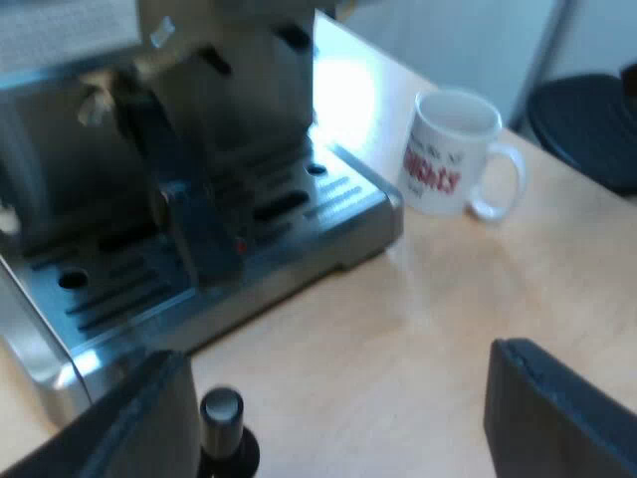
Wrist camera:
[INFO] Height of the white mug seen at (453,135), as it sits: 0.093 meters.
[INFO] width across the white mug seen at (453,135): 0.105 meters.
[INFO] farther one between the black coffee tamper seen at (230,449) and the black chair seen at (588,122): The black chair.
